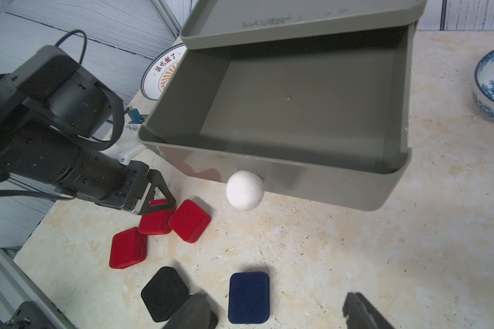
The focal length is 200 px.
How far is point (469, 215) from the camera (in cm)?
25.8
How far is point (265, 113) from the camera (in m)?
0.202
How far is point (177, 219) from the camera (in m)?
0.343
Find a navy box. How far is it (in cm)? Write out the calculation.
Pixel: (248, 297)
Endpoints: (228, 297), (269, 297)
Apparent size = 269 − 228 = 41 px
True size ≈ 5.6 cm
Depth = focal length × true size ÷ apparent size = 200 × 5.6 ÷ 41 = 27.3 cm
